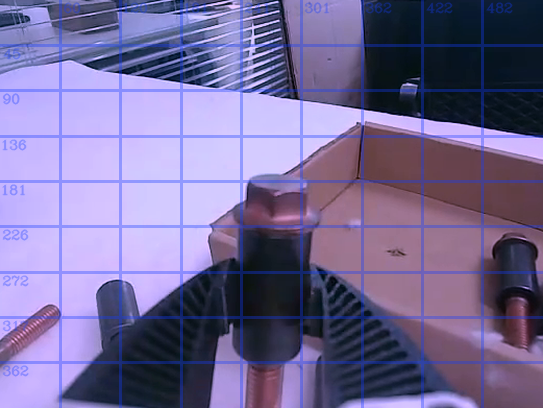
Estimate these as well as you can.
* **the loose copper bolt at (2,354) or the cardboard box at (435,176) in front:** the loose copper bolt
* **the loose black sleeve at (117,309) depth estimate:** 22.3 cm
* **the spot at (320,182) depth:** 28.2 cm
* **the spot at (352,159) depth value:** 30.5 cm
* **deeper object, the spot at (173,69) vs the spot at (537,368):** the spot at (173,69)
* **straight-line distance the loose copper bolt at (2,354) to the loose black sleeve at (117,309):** 5.3 cm
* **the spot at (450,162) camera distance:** 27.6 cm
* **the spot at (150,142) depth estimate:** 44.3 cm
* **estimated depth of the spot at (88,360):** 22.0 cm
